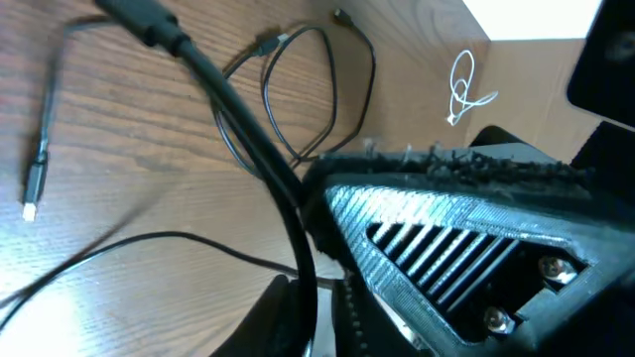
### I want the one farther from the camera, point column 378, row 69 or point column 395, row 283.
Point column 378, row 69.

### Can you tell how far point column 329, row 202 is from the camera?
7.2 centimeters.

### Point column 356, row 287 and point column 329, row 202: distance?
2.6 centimeters.

